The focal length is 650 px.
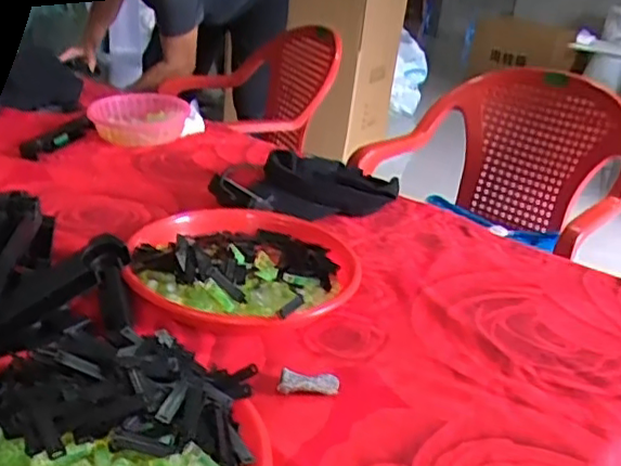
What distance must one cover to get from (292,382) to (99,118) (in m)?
0.667

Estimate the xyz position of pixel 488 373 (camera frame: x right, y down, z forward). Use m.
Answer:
(0.165, 0.131, 0.608)

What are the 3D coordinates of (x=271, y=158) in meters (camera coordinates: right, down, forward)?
(-0.055, -0.105, 0.920)

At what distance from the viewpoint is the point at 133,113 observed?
1126mm

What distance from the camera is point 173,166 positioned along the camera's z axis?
100.3 centimetres

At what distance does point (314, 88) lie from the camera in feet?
4.360

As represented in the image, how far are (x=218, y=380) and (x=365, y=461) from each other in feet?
0.416

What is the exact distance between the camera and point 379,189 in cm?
91.7

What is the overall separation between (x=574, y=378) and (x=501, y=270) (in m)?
0.215

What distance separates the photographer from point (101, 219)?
2.685 feet

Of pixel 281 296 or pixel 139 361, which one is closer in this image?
pixel 139 361

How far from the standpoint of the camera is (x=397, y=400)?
564 mm

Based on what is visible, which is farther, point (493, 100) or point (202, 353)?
point (493, 100)

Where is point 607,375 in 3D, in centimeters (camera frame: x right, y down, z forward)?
(28.9, 13.9, 63.7)

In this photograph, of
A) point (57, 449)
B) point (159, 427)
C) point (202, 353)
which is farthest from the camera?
point (202, 353)

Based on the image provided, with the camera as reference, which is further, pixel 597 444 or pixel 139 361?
pixel 597 444

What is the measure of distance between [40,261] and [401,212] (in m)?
0.491

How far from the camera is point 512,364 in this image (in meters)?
0.622

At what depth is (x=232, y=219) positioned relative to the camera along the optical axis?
0.788 m

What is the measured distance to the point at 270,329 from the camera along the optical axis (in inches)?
23.59

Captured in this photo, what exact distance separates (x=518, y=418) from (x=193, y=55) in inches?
50.73

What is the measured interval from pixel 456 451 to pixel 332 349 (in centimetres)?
15.6

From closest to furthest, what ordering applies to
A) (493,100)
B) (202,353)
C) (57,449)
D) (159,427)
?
(57,449)
(159,427)
(202,353)
(493,100)
